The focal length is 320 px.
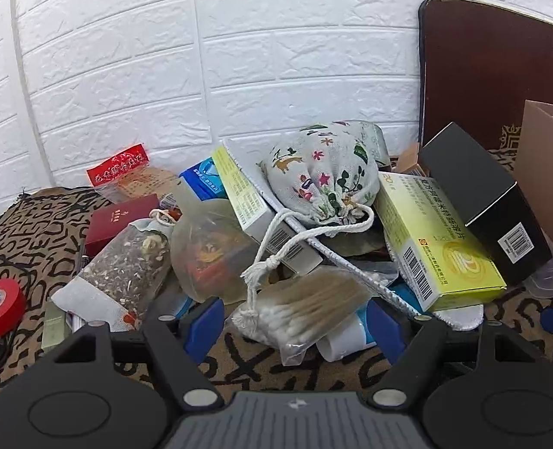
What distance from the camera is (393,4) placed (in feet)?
1.144

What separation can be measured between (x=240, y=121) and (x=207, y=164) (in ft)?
0.554

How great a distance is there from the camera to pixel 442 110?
41.9cm

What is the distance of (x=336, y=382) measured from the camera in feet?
0.539

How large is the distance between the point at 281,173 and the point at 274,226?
61 millimetres

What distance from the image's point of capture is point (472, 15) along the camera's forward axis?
0.332m

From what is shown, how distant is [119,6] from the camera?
1.088 ft

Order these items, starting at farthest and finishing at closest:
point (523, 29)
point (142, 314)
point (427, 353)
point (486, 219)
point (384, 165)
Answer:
point (523, 29) → point (384, 165) → point (142, 314) → point (486, 219) → point (427, 353)

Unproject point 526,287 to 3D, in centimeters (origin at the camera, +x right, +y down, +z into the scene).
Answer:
(19.7, 4.9, 19.6)

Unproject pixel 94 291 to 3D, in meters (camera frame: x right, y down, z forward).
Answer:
(-0.129, 0.046, 0.199)

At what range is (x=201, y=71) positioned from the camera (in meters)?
0.397

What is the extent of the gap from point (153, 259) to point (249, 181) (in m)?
0.099

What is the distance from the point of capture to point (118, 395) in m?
0.057

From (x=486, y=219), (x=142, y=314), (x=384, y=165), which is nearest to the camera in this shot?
(x=486, y=219)

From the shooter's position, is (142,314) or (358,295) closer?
(358,295)

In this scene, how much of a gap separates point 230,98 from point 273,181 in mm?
260

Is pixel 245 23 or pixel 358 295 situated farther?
pixel 245 23

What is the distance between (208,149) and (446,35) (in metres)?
0.388

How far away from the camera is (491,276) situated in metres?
0.168

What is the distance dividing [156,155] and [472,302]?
1.461 feet

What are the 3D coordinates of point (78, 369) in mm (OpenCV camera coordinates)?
(-49, 35, 63)

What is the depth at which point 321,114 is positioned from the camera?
0.438m

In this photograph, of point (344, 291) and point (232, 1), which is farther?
point (232, 1)
